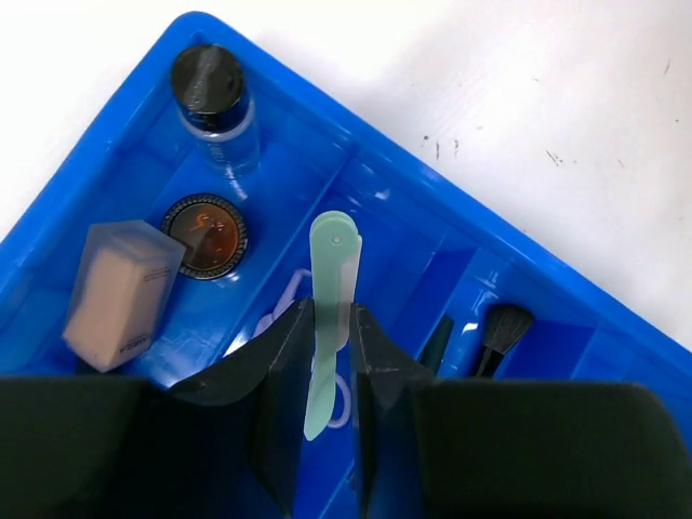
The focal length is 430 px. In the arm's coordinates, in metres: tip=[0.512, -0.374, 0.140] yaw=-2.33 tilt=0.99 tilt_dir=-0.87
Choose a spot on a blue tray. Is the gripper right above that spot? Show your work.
Blue tray: pixel (440, 256)
Going straight down, the gripper lands at: (328, 310)
Error right in the image ≈ 0.080 m
Error up in the image ≈ 0.032 m
Image right, in the arm's axes = (cos(yaw), sin(yaw)) = (cos(-2.33), sin(-2.33)) = (-0.688, -0.725)
Image up, in the arm's axes = (-sin(yaw), cos(yaw)) = (0.725, -0.688)
Move = error right × image right + error up × image up = 0.080 × (-0.688, -0.725) + 0.032 × (0.725, -0.688) = (-0.032, -0.080) m
Goal = tip + move = (0.512, -0.374) + (-0.032, -0.080) = (0.480, -0.454) m
Distance to move = √((-0.032)² + (-0.080)²) = 0.086 m
Lined up (within 0.02 m)? 0.086 ≥ 0.02, so no
